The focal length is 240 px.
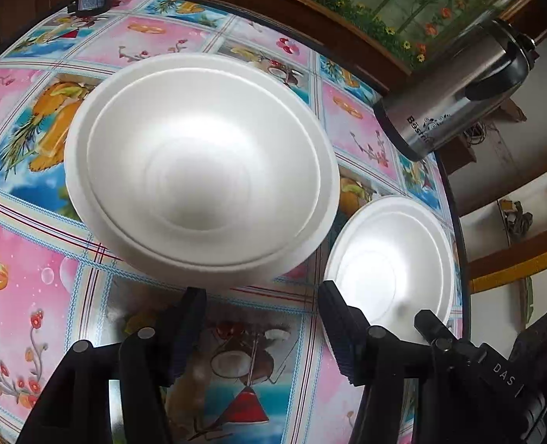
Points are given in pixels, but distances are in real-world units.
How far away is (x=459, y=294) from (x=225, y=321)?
0.38 metres

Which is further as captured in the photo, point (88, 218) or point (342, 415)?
point (342, 415)

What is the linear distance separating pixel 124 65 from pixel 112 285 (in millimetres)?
200

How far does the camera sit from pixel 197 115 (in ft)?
0.49

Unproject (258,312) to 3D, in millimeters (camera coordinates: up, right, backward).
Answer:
(-57, -9, -142)

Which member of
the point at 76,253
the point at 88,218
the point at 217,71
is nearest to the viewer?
the point at 88,218

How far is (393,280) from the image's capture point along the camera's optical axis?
18.3 centimetres

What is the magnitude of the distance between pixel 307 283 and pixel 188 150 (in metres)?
0.12

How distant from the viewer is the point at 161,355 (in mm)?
65

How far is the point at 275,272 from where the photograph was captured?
0.10m

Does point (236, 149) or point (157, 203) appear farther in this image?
point (236, 149)

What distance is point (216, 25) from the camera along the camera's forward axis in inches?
9.53

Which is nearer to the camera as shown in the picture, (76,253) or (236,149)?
(76,253)

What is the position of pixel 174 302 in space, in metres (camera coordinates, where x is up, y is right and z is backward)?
(-0.046, -0.056, -0.121)

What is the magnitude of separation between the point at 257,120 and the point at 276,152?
28mm

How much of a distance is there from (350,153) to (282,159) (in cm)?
13.2

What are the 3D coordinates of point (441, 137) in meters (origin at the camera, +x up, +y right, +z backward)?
(0.130, 0.262, -0.284)

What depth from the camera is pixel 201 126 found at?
0.15m

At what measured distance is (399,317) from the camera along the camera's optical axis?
171mm

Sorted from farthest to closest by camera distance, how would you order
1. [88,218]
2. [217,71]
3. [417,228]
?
[417,228], [217,71], [88,218]

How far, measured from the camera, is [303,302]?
160 mm

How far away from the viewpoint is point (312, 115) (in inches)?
5.96

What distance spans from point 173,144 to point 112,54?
0.504 feet
